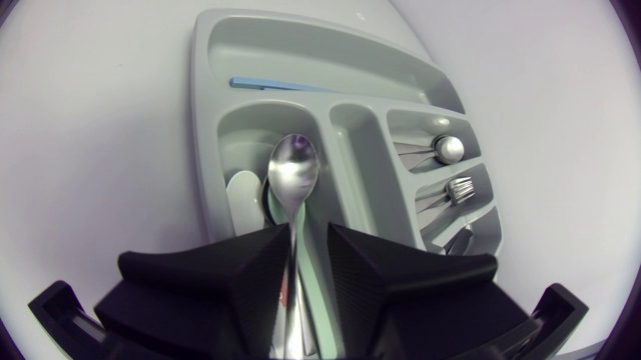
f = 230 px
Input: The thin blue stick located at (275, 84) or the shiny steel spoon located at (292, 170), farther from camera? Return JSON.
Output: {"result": "thin blue stick"}
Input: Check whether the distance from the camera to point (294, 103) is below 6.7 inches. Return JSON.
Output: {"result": true}
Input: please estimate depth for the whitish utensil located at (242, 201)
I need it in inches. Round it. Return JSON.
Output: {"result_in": 5}
